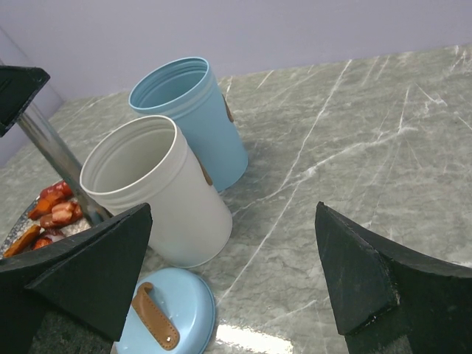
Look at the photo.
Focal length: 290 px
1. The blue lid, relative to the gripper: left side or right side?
Left.
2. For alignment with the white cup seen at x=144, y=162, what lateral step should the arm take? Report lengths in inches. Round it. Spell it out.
Left: four inches.
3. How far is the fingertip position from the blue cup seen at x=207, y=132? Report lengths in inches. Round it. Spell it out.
Nine inches.
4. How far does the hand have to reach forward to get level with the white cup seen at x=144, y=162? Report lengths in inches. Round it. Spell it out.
Six inches.
